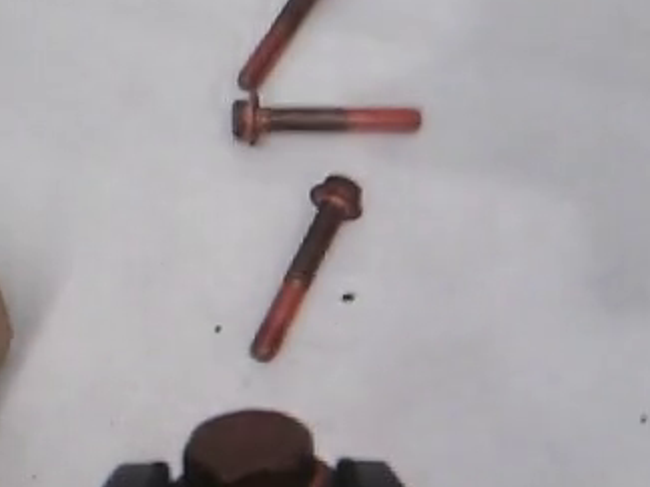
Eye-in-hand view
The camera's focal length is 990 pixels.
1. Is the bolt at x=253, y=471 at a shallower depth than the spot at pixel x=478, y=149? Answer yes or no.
Yes.
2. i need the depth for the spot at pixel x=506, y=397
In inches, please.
About 15.0 in.
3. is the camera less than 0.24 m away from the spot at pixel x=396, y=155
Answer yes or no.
No.
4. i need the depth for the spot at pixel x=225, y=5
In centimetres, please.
About 46.4 cm.
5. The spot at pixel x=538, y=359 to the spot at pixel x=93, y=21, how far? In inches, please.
About 9.6 in.
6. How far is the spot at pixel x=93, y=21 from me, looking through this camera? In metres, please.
About 0.446 m.
